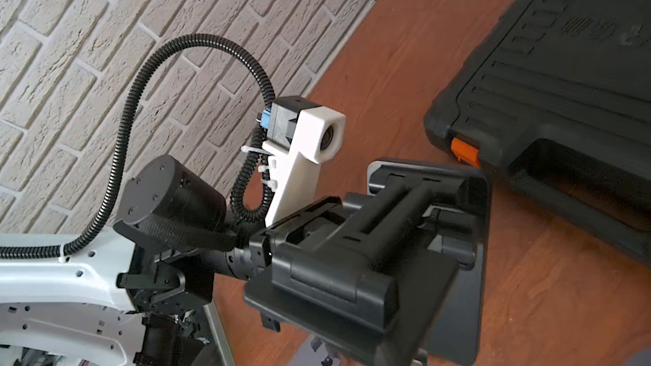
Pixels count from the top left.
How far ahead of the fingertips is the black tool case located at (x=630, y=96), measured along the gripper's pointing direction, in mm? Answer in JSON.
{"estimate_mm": 223}
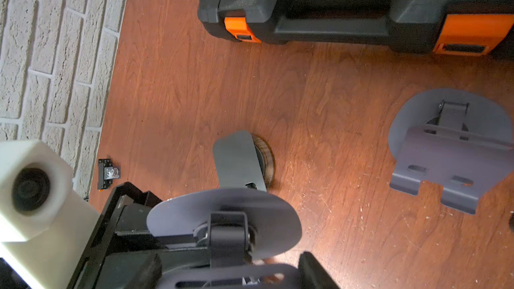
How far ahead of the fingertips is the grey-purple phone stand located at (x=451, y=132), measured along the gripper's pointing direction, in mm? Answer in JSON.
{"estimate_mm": 73}
